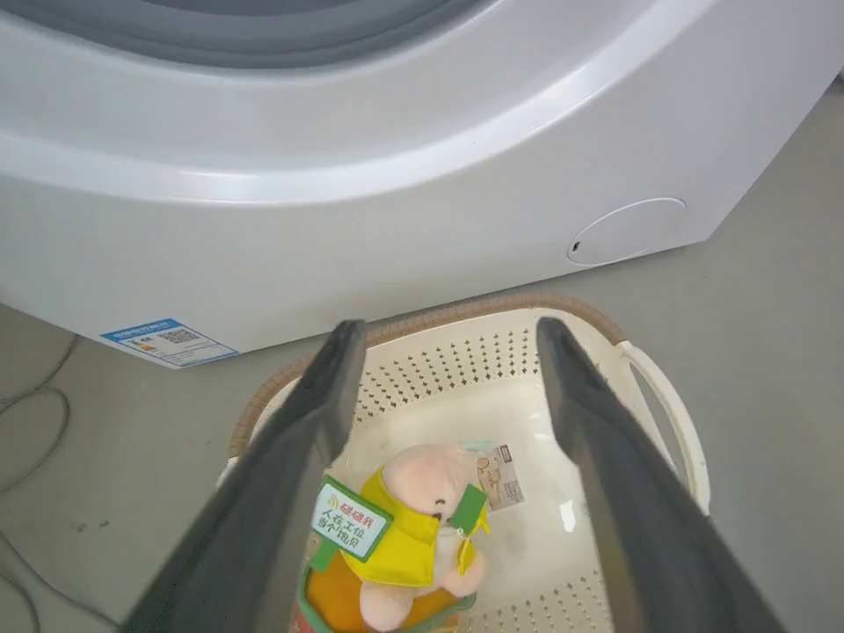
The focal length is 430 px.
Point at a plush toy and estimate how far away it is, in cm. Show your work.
Pixel: (423, 561)
Opposite edges: (398, 452), (428, 592)
Apparent span = sqrt((428 - 398)^2 + (592 - 452)^2) = 143 px
Actual span: about 9.2 cm
Depth = focal length * actual span / apparent span = 430 * 9.2 / 143 = 27.7 cm
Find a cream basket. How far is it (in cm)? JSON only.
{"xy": [450, 388], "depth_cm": 42.4}
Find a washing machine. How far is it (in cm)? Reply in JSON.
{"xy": [212, 174], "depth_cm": 26.1}
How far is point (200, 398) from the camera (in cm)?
49.3
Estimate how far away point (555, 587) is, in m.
0.371
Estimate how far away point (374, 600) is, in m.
0.278
